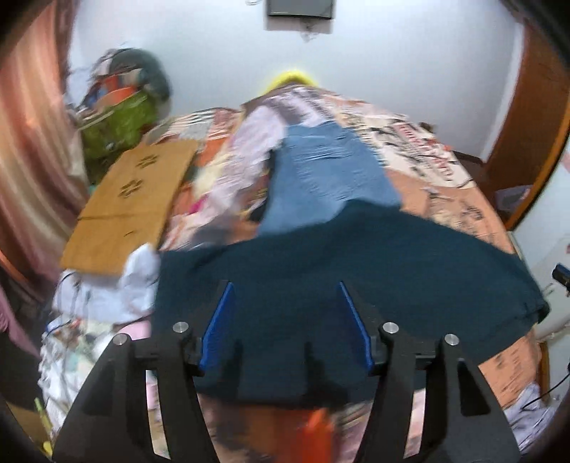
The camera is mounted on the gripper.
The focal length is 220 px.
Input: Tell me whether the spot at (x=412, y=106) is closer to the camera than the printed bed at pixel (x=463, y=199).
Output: No
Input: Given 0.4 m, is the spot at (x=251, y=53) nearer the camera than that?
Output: No
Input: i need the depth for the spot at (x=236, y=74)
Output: Around 115.5 cm
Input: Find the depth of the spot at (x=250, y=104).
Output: Around 69.3 cm
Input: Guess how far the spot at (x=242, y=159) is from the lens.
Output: Around 54.1 cm
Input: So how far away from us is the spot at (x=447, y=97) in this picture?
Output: Around 118.3 cm
